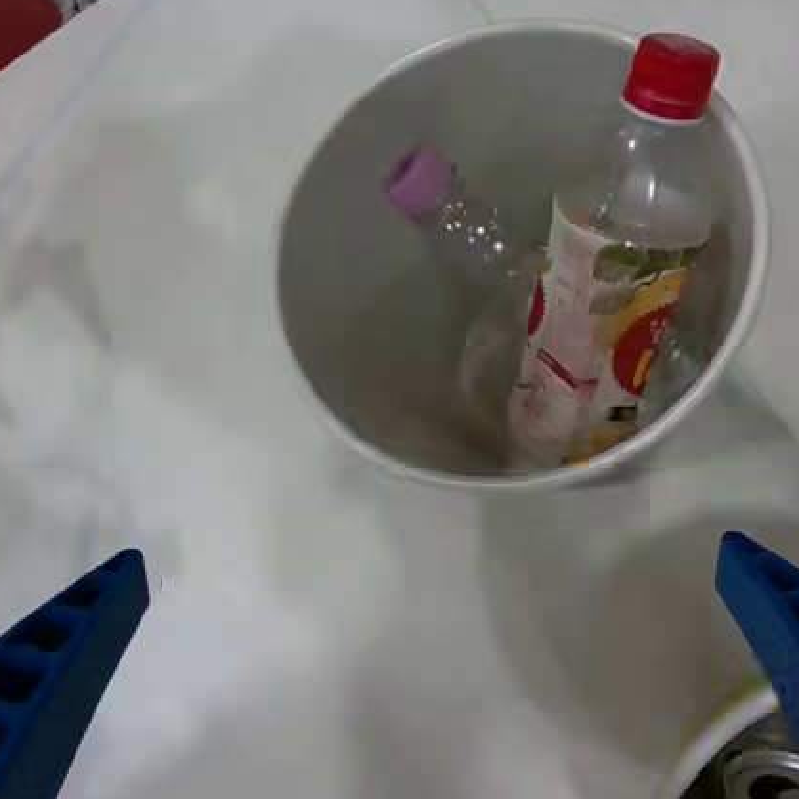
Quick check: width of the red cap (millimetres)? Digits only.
30
